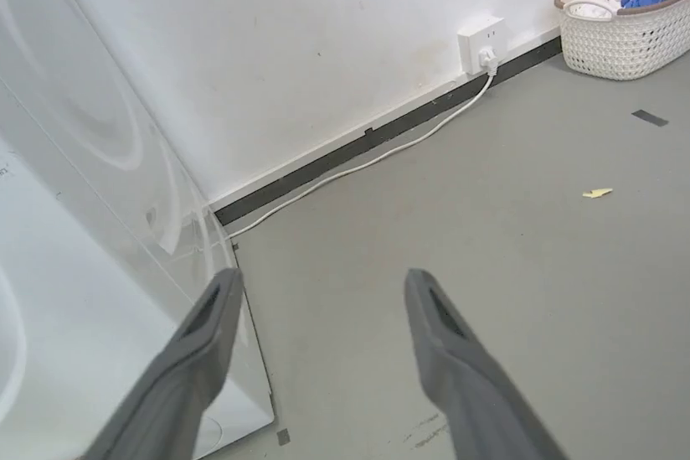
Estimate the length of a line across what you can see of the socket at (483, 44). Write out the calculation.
Actual size: about 10.7 cm
Opposite edges: (459, 47), (507, 42)
Size in pixels = sqrt((507 - 459)^2 + (47 - 42)^2) = 48 px
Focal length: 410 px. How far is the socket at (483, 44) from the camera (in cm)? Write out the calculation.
Depth = focal length * actual size / size in pixels = 410 * 10.7 / 48 = 91.4 cm
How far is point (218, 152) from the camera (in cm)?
87.8
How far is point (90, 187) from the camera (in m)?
0.343
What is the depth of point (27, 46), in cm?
35.5
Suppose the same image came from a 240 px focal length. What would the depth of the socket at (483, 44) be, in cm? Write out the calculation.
Depth = focal length * actual size / size in pixels = 240 * 10.7 / 48 = 53.5 cm
